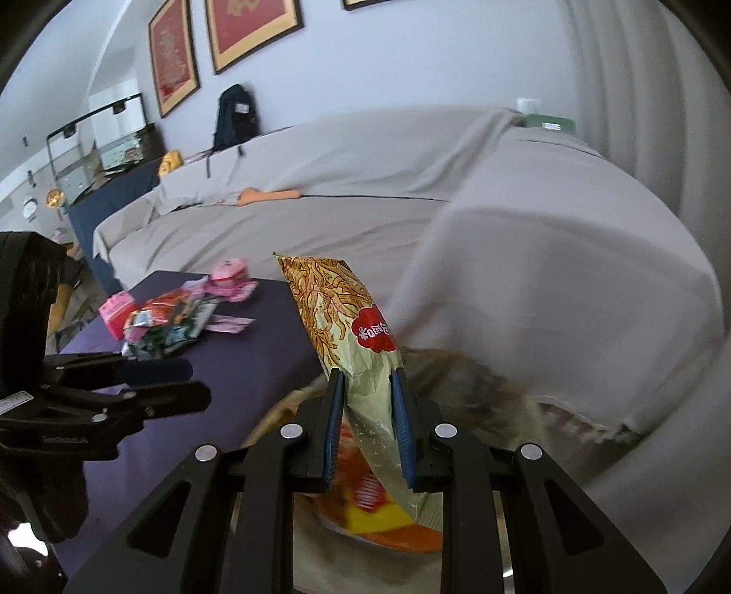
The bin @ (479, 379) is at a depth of 23.8 centimetres.
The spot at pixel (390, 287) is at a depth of 43.9 centimetres.
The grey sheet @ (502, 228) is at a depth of 18.6 centimetres.
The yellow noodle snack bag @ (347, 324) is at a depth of 12.7 centimetres.
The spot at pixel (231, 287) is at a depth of 40.8 centimetres.
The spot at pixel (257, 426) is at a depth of 22.0 centimetres.
